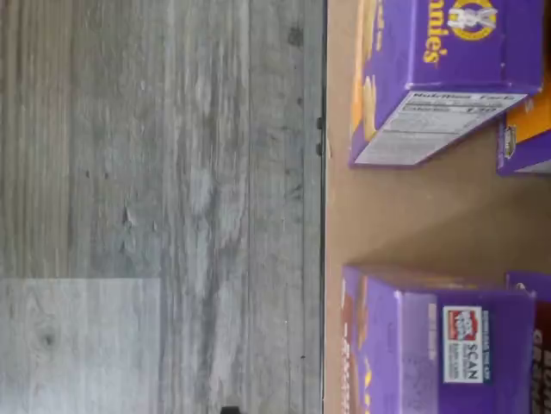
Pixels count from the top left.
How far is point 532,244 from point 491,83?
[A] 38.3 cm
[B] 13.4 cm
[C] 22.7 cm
C
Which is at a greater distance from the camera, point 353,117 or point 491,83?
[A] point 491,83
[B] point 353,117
B
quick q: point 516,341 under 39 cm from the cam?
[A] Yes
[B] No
A
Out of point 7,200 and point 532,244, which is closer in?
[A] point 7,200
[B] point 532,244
B
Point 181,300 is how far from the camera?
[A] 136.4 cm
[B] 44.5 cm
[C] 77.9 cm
B
